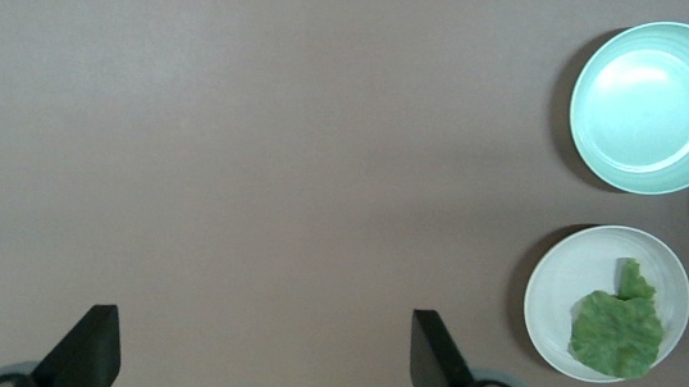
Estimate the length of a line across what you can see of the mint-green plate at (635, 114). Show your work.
Physical size ~ 19.3 cm
Edges: (636, 26), (636, 192)
Size in the image = 192 - 26 = 166 px
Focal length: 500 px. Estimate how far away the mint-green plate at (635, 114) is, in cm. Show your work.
Depth = focal length * physical size / size in the image = 500 * 19.3 / 166 = 58.1 cm
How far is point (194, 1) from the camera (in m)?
0.58
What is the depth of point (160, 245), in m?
0.61
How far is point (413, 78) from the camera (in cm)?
58.7
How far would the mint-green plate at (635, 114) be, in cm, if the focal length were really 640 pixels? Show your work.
Depth = focal length * physical size / size in the image = 640 * 19.3 / 166 = 74.4 cm
